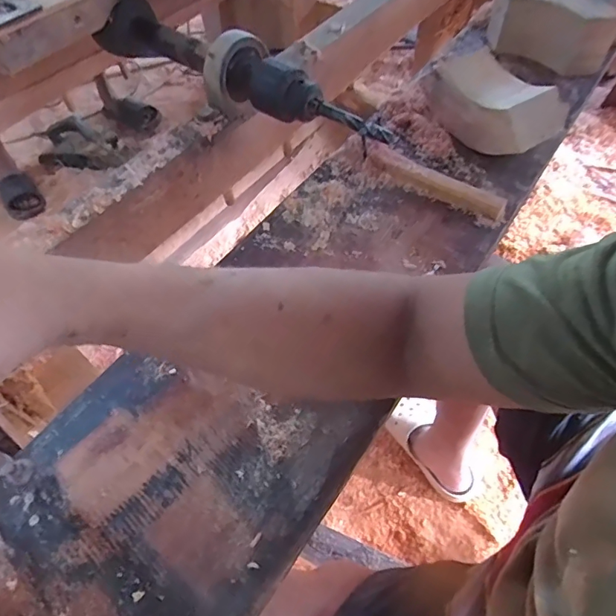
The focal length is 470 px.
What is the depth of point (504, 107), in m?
0.534
